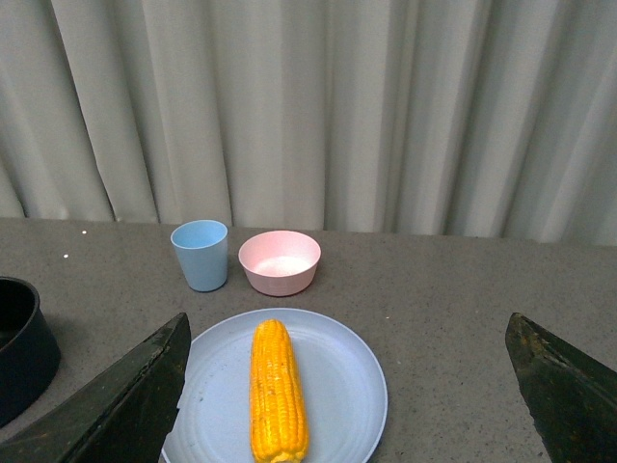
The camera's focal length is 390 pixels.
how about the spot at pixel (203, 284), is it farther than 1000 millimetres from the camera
No
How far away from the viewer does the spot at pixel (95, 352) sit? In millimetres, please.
459 millimetres
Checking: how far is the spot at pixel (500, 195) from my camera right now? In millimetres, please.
663 millimetres
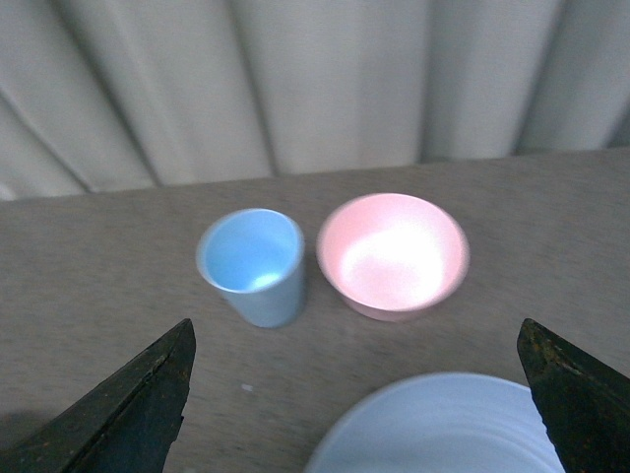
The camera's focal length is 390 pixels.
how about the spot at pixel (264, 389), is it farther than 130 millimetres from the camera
Yes
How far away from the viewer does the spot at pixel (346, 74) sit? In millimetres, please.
355 millimetres
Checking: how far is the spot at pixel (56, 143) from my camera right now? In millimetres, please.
394 millimetres
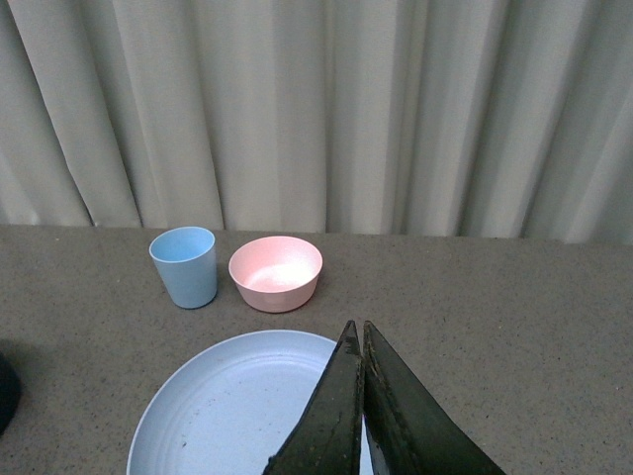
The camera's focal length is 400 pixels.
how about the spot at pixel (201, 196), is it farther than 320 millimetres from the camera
Yes
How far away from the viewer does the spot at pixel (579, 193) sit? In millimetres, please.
601 millimetres
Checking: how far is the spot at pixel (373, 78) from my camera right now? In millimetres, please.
528 millimetres
